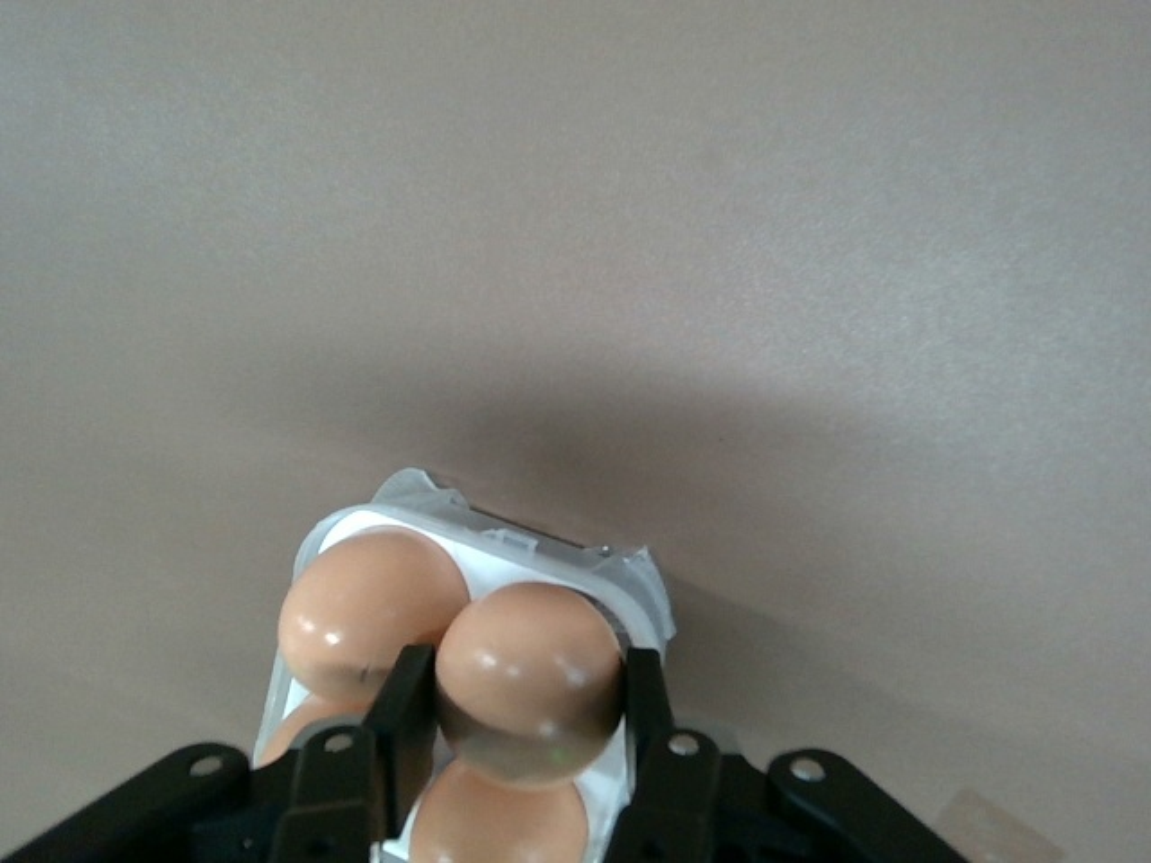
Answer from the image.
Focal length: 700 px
> Before I go further, how long is the egg at (x=385, y=592) (centimetres)?
4.4
> Measure the width of the egg at (x=385, y=592) from the image. (Unit: centimetres)
2.9
> What's the camera depth reading for the egg at (x=385, y=592) (centimetres)?
15.8
